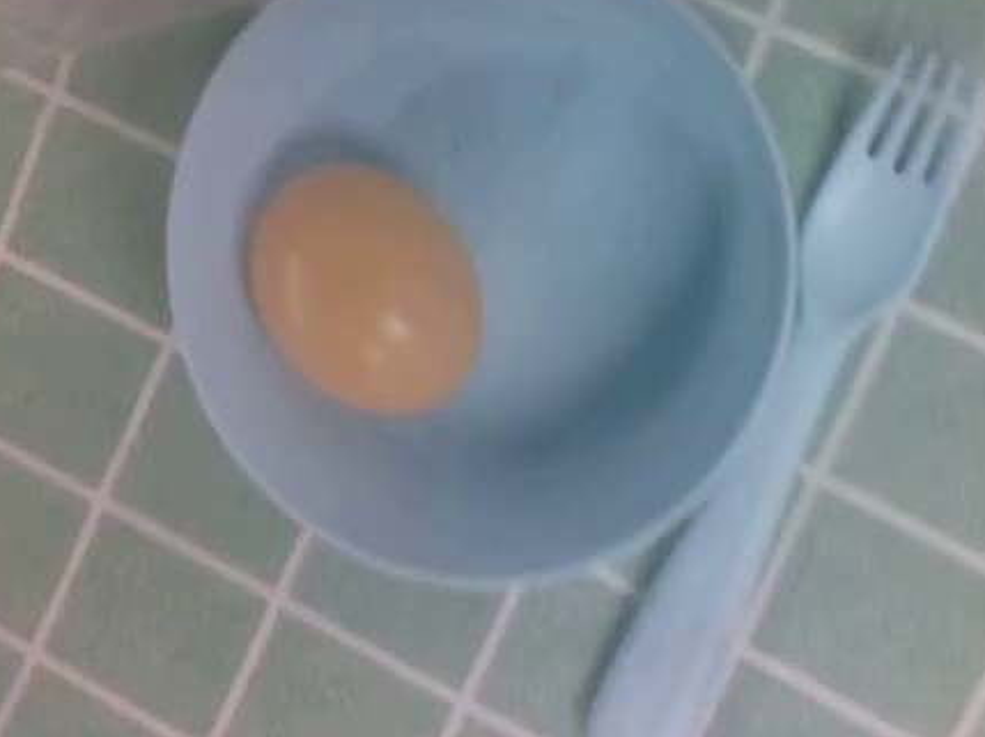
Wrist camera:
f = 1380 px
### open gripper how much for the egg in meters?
0.042 metres or so.

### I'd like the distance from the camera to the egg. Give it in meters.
That's 0.269 metres.

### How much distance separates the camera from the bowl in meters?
Its depth is about 0.296 metres.

